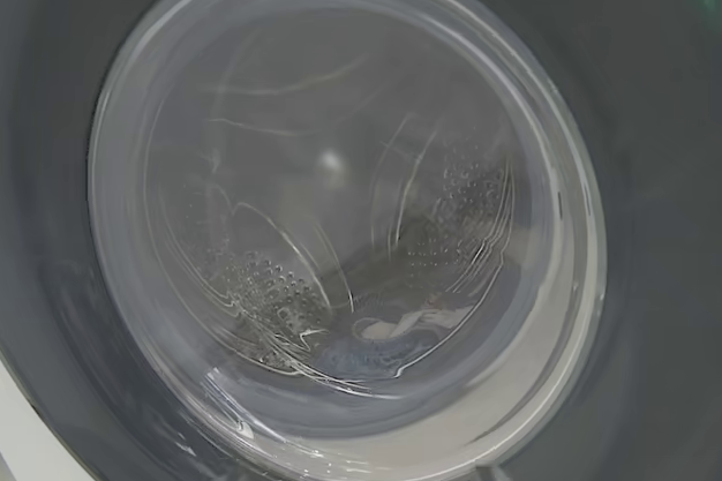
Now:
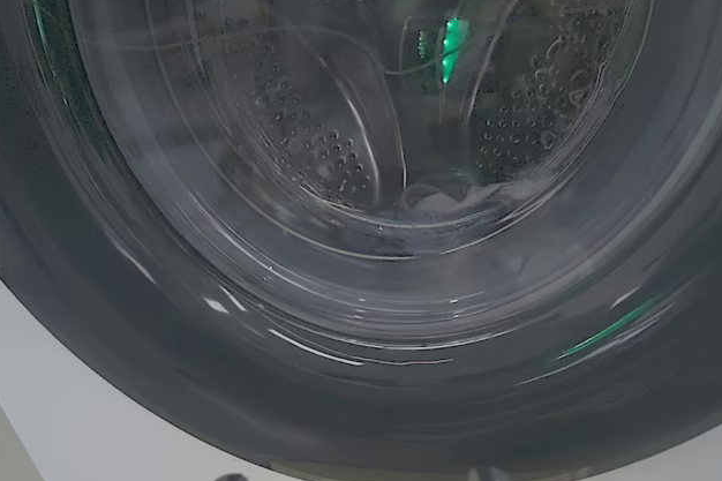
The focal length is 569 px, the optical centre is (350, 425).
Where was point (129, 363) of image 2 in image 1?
out of view
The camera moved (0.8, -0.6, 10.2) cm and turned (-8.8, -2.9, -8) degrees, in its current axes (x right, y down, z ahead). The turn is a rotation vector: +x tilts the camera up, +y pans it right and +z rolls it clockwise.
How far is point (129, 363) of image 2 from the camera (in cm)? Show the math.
In image 1: out of view, so can't triangulate
Depth ≈ 35.0 cm
